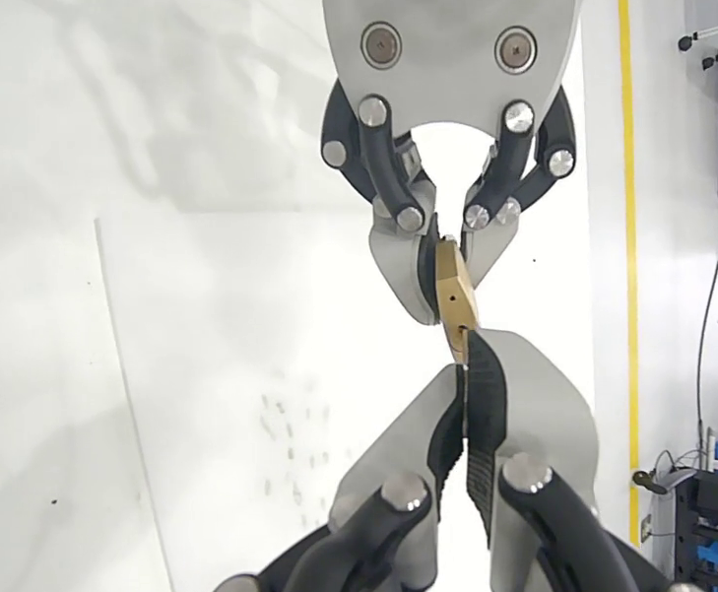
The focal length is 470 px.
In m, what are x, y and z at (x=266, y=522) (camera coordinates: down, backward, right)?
(0.137, -0.281, -0.056)

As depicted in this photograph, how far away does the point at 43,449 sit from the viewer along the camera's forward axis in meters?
0.233

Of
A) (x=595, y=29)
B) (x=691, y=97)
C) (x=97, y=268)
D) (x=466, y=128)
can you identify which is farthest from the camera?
(x=691, y=97)

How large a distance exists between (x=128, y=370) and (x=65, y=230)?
0.235ft

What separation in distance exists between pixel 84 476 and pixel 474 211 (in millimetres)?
226

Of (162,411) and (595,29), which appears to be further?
(595,29)

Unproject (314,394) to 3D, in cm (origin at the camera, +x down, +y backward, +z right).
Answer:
(6.2, -30.2, -2.6)

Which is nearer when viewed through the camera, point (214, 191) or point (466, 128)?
point (214, 191)

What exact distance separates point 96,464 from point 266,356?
102 millimetres

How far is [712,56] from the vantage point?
100.60 inches

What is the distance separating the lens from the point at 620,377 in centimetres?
194.3

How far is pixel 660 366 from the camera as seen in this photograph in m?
2.168

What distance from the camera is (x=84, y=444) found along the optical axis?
24.1cm

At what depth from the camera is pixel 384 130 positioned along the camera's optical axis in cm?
14.3

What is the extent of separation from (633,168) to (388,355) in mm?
2185

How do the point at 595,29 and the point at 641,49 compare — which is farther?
the point at 641,49

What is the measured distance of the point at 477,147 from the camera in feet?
1.272

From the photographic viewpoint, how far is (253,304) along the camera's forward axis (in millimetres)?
287

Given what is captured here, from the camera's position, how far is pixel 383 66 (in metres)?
0.138

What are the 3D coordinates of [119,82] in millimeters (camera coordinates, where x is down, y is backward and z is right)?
(-104, -258, -115)

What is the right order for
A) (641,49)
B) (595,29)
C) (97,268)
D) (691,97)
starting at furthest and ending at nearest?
(691,97), (641,49), (595,29), (97,268)

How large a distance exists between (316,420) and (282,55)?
0.220 metres

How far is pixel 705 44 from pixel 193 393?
3.421m
